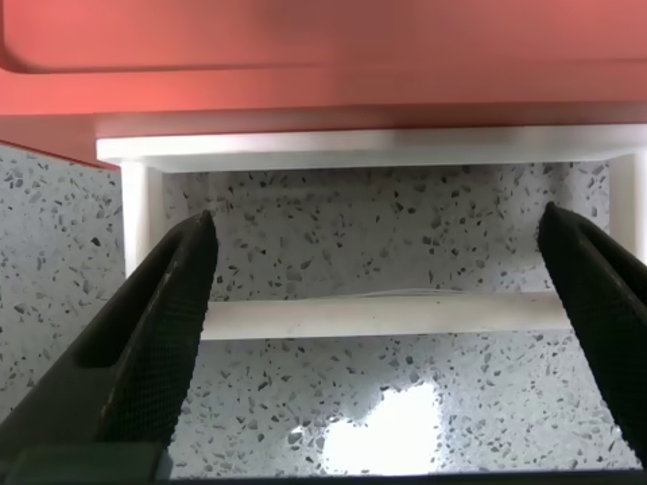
* **pixel <276, 317> to the drawer at pixel <352, 68> dist (centimeters):** 6.7
* **pixel <523, 131> ↔ pixel <538, 63> distance (centimeters):** 2.1
* **the drawer at pixel <352, 68> range from camera (centimeters):** 8.7
* **pixel <276, 317> distance from lens (centimeters):** 12.0
* **distance camera to pixel <523, 131> (centimeters):** 10.2
* **distance between pixel <511, 373> and pixel <95, 412> (centimeters):** 14.5
* **nearest to cam (pixel <511, 373>|pixel <213, 310>):** pixel <213, 310>
* **viewer distance to pixel <95, 412> (centimeters):** 6.4
